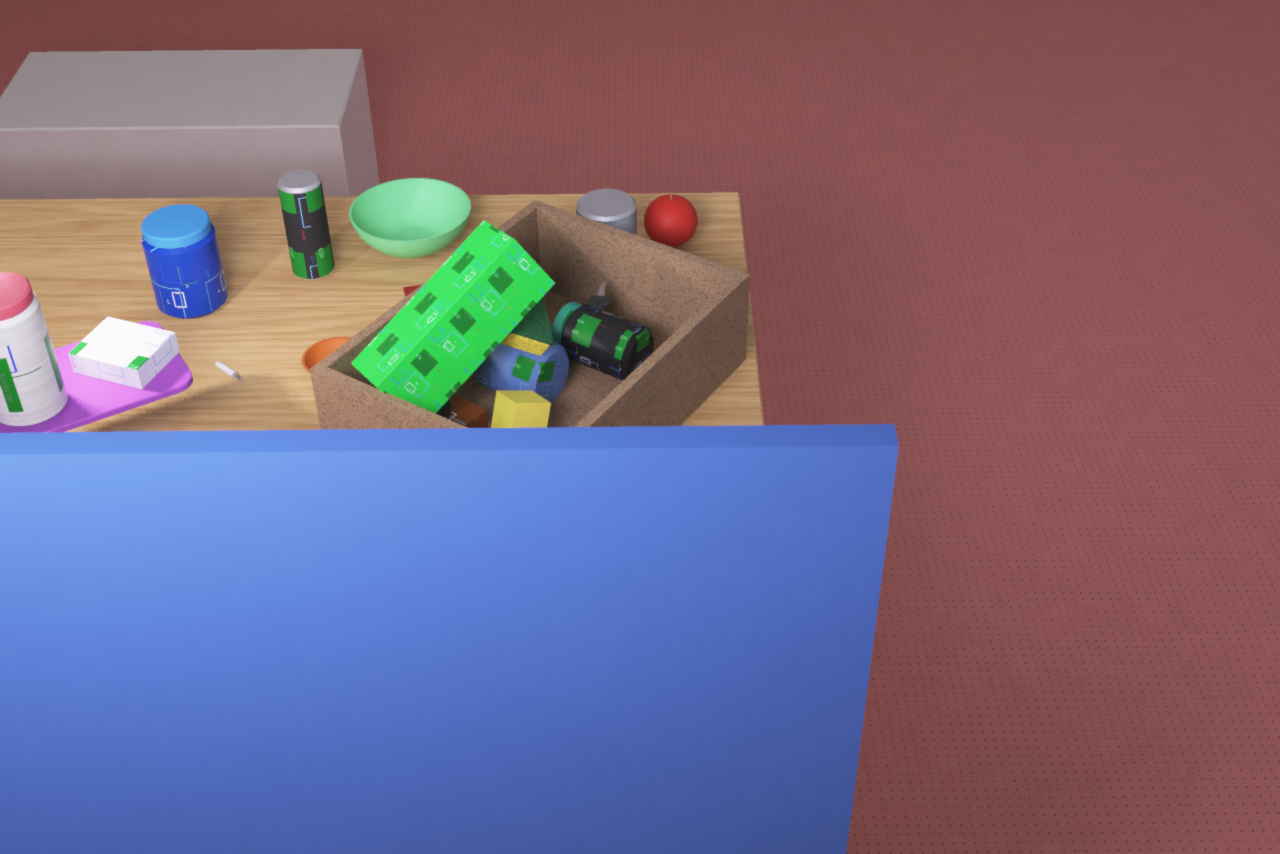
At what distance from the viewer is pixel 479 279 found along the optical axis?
160.3cm

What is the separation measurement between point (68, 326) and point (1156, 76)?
295.3cm

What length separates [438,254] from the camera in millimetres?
2018

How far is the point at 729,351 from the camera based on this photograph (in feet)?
5.860

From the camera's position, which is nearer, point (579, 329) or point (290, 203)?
point (579, 329)

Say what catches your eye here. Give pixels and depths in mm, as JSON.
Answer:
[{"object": "bowl", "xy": [410, 216], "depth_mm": 2070}, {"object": "jar", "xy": [602, 339], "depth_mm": 1766}]

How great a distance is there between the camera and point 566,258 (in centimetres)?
189.3

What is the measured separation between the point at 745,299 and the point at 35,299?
0.753 m

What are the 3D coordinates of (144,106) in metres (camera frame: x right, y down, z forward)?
(-0.975, -0.631, 3.068)

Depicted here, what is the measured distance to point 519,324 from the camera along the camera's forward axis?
5.522 ft

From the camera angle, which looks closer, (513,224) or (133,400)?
(133,400)

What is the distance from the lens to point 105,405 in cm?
157.1

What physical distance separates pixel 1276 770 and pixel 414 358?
4.743 feet

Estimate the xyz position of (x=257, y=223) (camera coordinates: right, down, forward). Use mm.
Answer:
(-510, -271, 2079)

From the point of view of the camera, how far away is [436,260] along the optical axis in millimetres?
2007

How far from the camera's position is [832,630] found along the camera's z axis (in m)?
1.005

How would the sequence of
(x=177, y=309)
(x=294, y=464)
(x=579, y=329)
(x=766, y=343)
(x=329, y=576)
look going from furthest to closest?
(x=766, y=343) > (x=177, y=309) > (x=579, y=329) > (x=329, y=576) > (x=294, y=464)

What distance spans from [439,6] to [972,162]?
5.180 feet
